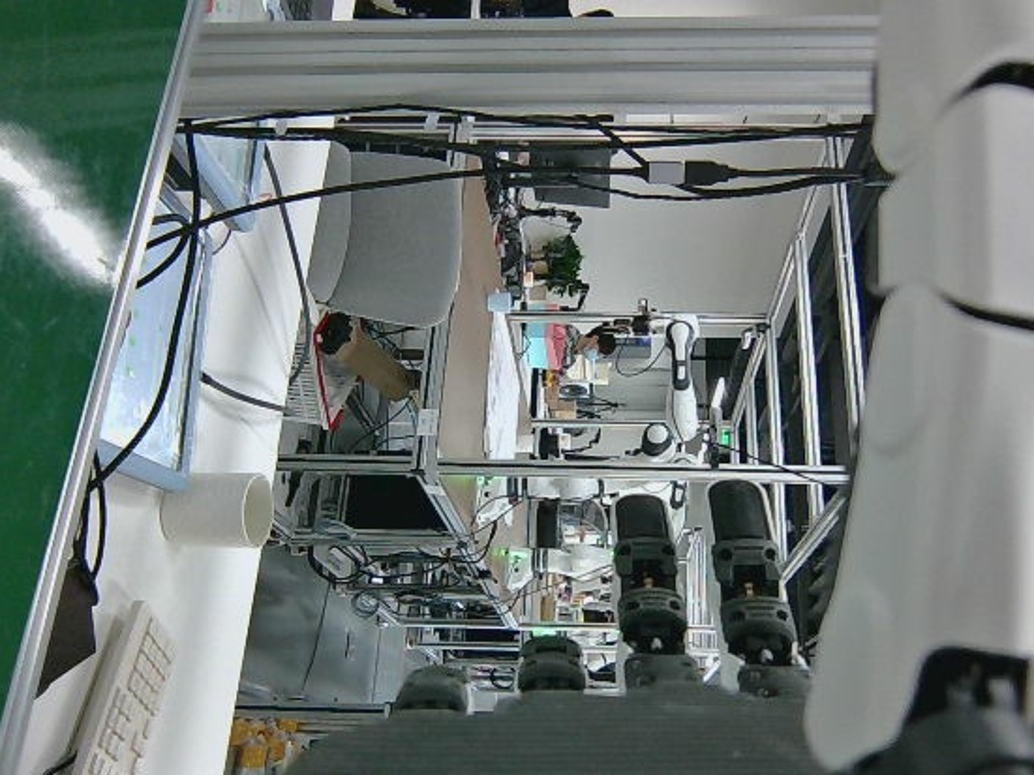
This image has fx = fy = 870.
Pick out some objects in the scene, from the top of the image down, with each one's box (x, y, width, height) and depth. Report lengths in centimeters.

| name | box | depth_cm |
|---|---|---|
| gray chair | [308, 144, 156, 183] | 190.7 |
| white cylindrical cup | [160, 473, 114, 75] | 95.9 |

